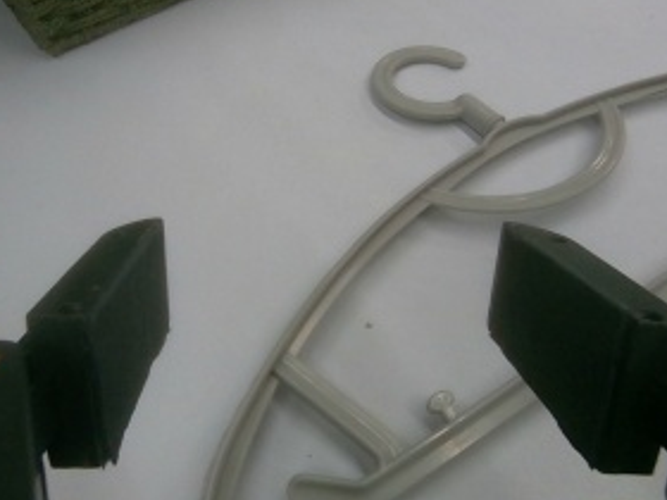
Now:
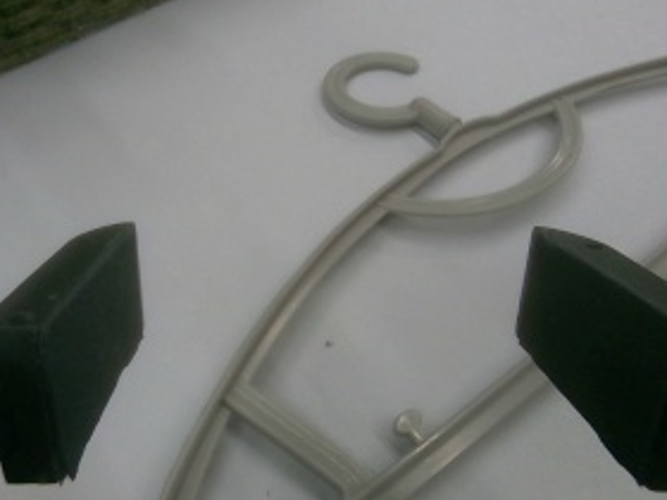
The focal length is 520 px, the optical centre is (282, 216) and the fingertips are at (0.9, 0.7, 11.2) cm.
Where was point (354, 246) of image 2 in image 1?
[396, 235]
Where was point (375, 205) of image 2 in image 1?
[417, 198]
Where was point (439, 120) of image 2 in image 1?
[483, 117]
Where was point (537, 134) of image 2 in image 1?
[580, 135]
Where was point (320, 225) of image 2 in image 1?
[364, 213]
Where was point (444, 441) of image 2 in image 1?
[472, 422]
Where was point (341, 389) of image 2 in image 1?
[380, 368]
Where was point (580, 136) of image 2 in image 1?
[622, 139]
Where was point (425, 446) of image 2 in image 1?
[453, 425]
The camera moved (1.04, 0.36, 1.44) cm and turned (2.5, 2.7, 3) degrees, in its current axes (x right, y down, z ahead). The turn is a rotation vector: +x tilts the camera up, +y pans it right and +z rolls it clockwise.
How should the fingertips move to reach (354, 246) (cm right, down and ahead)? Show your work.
In image 1: (396, 235)
Lens distortion: small
Without the rotation = (396, 235) rotated by (-2.5, -2.7, -3) degrees = (372, 252)
Shift in x = 372 - 354 = 18 px
Pixels from centre = 372 - 282 = 90 px
Depth = (focal length · move right - pixels from centre · move ahead) / shift = (520 · 1.04 - 90 · 1.44) / 18 = (540.8 - 129.6) / 18 = 411.2 / 18 = 22.8 cm
Right of the camera = (x - centre x) · depth / focal length = (354 - 282) · 22.8 / 520 = 3.2 cm
Down from the camera = (y - centre y) · depth / focal length = (246 - 216) · 22.8 / 520 = 1.3 cm
Offset = (right, down, depth) - fingertips = (3.2, 1.3, 22.8) - (0.9, 0.7, 11.2) = (2.3, 0.6, 11.6) cm
Between the fingers? no
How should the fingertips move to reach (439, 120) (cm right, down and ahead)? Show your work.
In image 1: (483, 117)
Lens distortion: small
Without the rotation = (483, 117) rotated by (-2.5, -2.7, -3) degrees = (449, 132)
Shift in y = 132 - 120 = 12 px
Pixels from centre = 132 - 216 = -84 px
Depth = (focal length · move down - pixels from centre · move ahead) / shift = (520 · 0.36 - (-84) · 1.44) / 12 = (187.2 - (-120.96)) / 12 = 308.16 / 12 = 25.7 cm
Right of the camera = (x - centre x) · depth / focal length = (439 - 282) · 25.7 / 520 = 7.8 cm
Down from the camera = (y - centre y) · depth / focal length = (120 - 216) · 25.7 / 520 = -4.7 cm
Offset = (right, down, depth) - fingertips = (7.8, -4.7, 25.7) - (0.9, 0.7, 11.2) = (6.9, -5.4, 14.5) cm
Between the fingers? no
